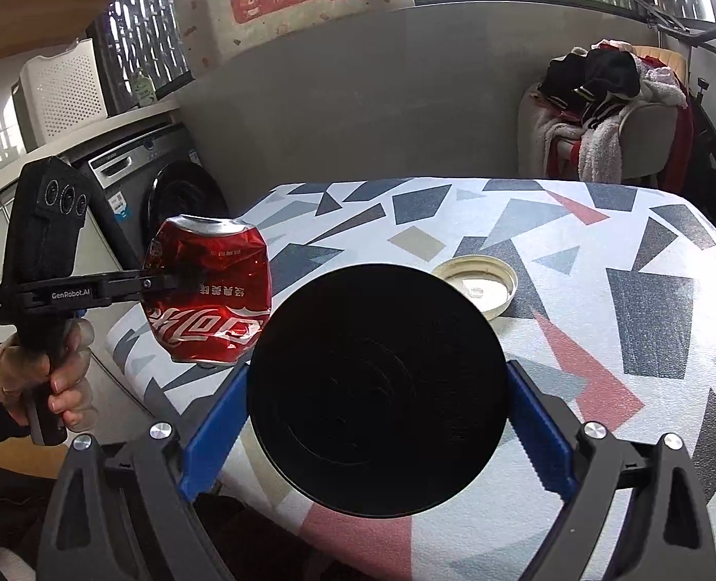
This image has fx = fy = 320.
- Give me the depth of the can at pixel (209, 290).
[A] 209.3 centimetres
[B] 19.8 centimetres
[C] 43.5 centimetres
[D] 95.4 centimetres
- [B]
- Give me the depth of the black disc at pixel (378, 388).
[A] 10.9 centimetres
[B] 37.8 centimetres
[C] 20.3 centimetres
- [A]
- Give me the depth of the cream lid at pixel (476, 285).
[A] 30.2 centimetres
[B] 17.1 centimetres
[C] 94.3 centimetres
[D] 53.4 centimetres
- [A]
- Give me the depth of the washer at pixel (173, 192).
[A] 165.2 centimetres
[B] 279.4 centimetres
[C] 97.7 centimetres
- [C]
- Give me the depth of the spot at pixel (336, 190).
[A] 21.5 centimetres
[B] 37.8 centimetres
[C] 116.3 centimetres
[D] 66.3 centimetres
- [D]
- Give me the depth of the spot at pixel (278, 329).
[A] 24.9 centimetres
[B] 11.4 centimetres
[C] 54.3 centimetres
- [B]
